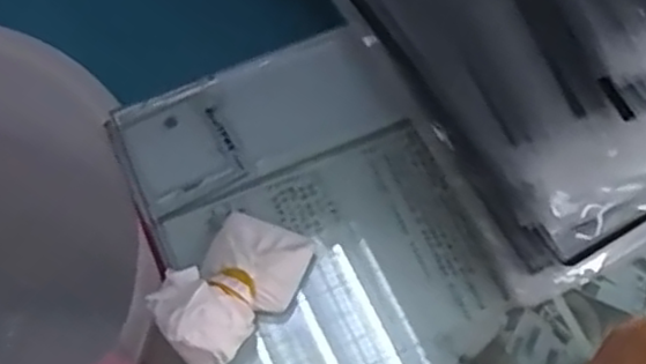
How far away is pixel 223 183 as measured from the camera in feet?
1.430

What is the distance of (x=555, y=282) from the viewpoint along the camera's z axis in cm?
38.2

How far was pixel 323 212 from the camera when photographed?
428 millimetres

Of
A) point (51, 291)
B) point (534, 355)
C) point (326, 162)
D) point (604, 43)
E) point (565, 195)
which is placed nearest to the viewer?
point (604, 43)

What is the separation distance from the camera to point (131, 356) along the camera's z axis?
1.934 ft

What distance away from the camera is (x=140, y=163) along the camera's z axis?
0.446m

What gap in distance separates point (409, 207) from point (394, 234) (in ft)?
0.056

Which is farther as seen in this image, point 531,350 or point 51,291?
point 51,291

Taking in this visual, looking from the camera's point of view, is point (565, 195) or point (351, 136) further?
point (351, 136)

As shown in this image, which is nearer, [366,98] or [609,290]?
[609,290]

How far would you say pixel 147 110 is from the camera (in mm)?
459

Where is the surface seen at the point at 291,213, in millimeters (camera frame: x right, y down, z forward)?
(-17, 17, 426)

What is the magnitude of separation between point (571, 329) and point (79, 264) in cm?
78.3

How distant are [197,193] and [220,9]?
5.215 feet

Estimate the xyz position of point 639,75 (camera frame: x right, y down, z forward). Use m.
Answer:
(0.097, -0.033, 0.246)

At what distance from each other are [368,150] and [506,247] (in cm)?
9.6

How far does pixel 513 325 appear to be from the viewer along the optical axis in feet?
1.298

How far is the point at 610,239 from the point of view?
1.234 feet

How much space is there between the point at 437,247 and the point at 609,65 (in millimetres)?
181

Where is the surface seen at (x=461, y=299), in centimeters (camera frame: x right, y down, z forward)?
(7.0, 6.0, 40.2)

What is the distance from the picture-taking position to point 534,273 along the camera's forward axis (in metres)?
0.383

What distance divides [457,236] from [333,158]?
0.263 ft

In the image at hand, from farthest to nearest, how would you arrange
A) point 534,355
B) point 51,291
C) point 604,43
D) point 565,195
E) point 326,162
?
point 51,291
point 326,162
point 534,355
point 565,195
point 604,43
